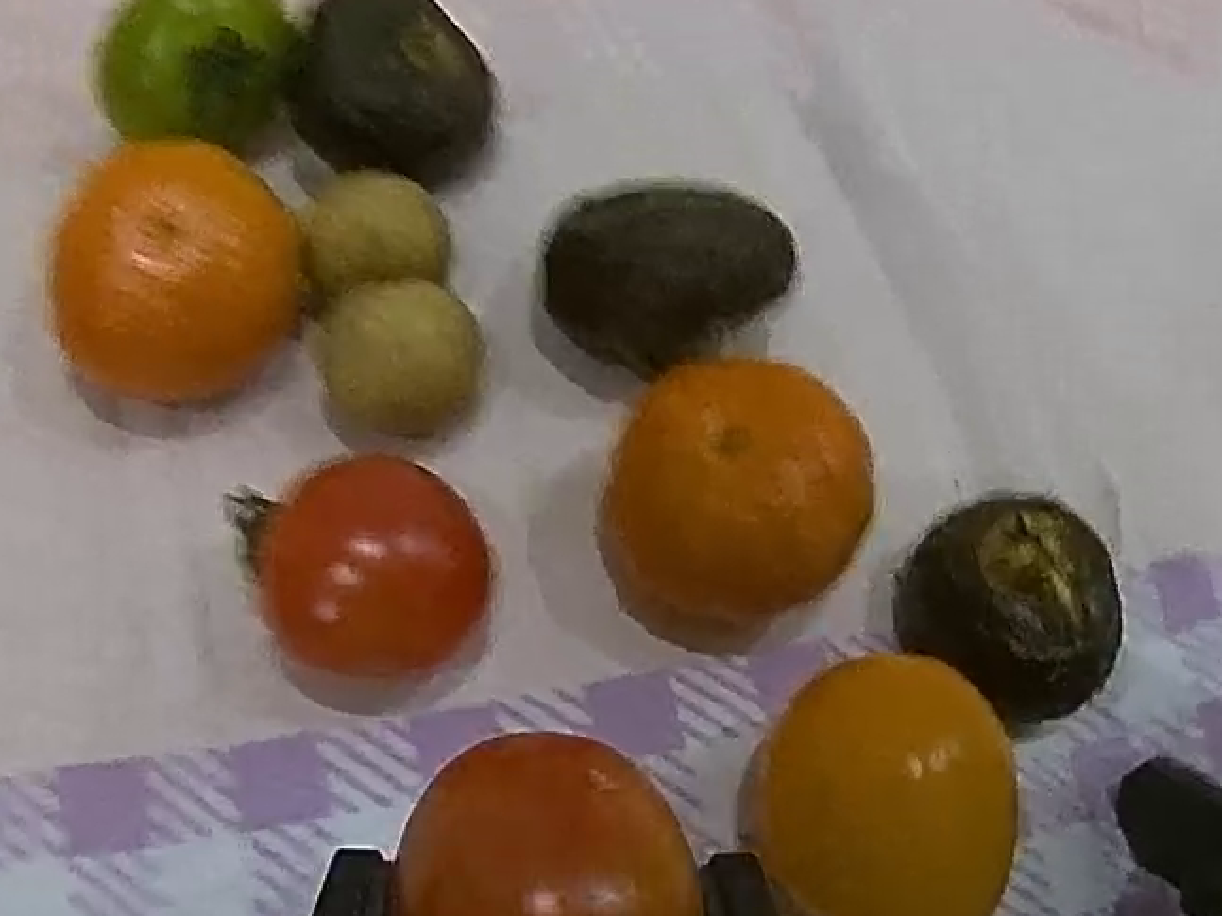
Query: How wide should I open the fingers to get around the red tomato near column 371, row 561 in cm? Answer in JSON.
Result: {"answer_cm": 3.1}
